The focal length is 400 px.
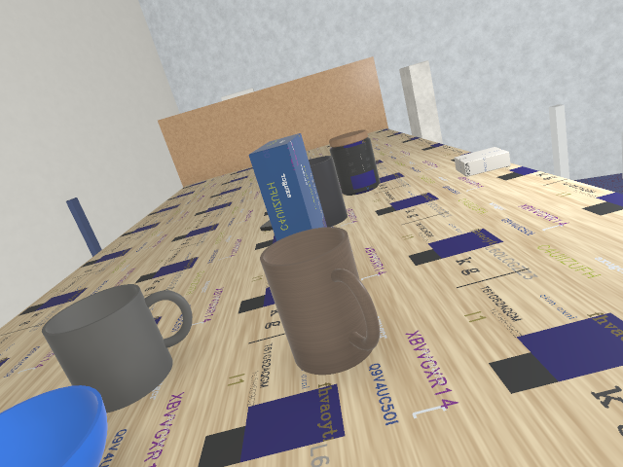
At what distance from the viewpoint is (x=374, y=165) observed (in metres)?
0.848

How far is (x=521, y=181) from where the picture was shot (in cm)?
65.0

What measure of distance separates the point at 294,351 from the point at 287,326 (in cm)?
2.7

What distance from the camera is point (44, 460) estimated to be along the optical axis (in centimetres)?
31.9

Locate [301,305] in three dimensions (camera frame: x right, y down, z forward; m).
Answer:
(-0.008, 0.056, 0.316)

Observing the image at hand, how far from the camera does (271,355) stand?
1.261ft

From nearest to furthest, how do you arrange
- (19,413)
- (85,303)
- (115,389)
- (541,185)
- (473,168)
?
(19,413) → (115,389) → (85,303) → (541,185) → (473,168)

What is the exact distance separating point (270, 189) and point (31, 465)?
0.302 metres

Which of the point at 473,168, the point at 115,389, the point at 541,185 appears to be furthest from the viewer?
the point at 473,168

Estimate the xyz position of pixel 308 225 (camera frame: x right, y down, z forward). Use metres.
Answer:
(-0.004, -0.009, 0.414)

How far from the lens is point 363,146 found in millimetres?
822

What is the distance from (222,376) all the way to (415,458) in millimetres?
197

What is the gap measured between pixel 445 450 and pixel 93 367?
0.968 ft

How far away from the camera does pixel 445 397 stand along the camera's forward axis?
27.9 centimetres

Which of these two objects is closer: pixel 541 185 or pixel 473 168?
pixel 541 185

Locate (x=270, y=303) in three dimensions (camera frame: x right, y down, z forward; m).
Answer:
(-0.050, 0.085, 0.489)

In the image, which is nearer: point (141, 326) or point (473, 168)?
point (141, 326)

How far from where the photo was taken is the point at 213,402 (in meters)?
0.343

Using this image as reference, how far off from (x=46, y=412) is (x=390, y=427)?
0.279 meters

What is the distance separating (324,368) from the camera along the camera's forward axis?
0.334 m

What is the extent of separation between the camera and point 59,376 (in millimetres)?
462

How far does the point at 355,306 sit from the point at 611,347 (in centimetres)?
18.1
